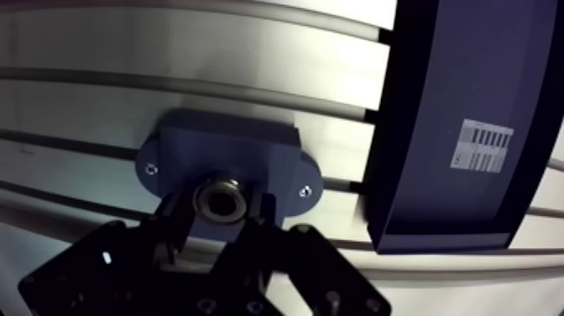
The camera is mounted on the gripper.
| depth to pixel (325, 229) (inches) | 8.9 |
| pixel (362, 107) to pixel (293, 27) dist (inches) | 2.6 |
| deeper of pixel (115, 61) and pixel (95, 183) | pixel (95, 183) |
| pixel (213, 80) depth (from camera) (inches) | 7.0 |
